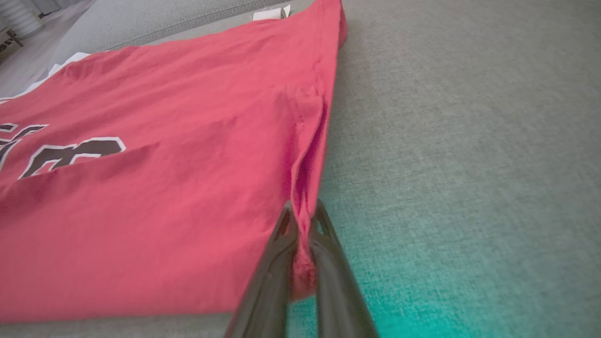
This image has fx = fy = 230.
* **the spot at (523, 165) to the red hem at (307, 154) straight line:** 99 mm.
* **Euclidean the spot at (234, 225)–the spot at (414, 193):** 80 mm.
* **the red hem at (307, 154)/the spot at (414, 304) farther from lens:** The red hem at (307, 154).
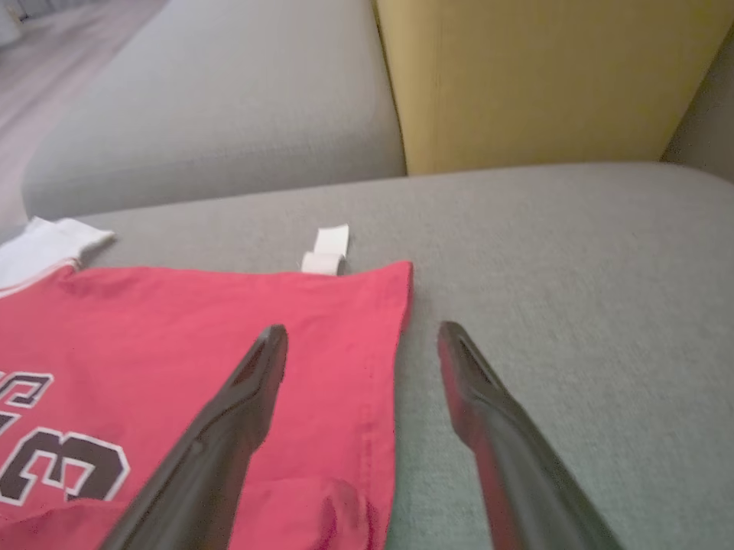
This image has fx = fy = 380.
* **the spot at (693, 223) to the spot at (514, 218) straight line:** 136 mm.
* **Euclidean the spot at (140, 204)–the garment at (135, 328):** 331 mm.
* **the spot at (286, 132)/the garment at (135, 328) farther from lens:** The spot at (286, 132).
